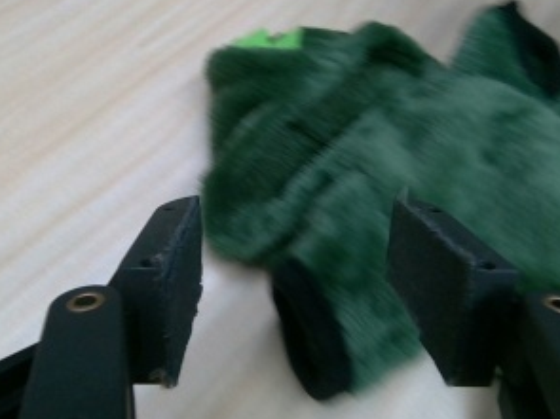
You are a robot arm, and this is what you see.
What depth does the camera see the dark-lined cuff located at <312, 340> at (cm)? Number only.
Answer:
13.7
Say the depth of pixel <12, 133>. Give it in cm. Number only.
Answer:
18.8
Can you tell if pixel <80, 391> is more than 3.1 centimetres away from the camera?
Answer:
yes
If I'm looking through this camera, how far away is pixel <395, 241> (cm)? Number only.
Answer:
10.1
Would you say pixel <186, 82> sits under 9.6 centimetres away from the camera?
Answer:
no
